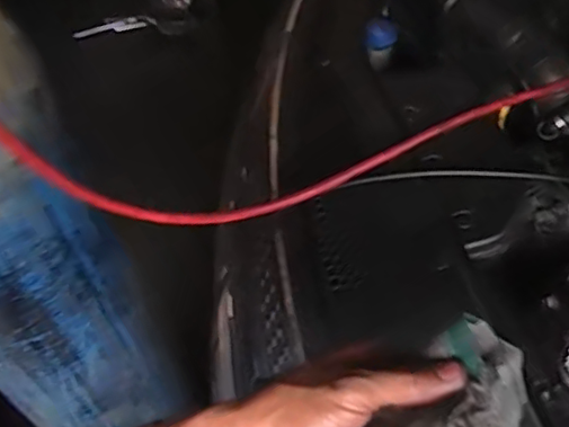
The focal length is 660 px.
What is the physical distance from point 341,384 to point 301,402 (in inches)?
1.04

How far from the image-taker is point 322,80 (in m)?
0.844

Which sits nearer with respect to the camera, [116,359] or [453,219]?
[453,219]

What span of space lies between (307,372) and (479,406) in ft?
0.335

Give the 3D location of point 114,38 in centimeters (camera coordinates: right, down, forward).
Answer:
(-58.3, -59.9, 219.4)

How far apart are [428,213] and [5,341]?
1.479 feet

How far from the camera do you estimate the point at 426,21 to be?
1156mm

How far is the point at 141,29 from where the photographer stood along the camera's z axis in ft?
7.301

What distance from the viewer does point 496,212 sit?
0.674 m

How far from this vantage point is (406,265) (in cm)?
68.4

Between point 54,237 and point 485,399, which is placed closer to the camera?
point 485,399

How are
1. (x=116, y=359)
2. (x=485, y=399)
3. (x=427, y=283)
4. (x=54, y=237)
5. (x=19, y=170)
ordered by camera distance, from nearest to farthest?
(x=485, y=399) → (x=19, y=170) → (x=54, y=237) → (x=427, y=283) → (x=116, y=359)

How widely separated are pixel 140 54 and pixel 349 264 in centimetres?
168.8

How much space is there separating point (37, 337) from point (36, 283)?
84 mm

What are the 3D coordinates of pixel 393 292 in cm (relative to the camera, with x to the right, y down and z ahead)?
(11.2, 8.0, 68.7)

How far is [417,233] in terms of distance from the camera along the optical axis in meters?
0.690

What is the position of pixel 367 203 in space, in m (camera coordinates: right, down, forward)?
(0.091, -0.012, 0.723)

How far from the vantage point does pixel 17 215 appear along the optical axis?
550 mm

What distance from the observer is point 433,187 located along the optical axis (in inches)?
27.57

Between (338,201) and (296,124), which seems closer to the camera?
(338,201)

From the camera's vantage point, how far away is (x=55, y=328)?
0.673m

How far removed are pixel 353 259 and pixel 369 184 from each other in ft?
0.283

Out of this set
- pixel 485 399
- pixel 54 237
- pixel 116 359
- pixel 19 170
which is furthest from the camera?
pixel 116 359
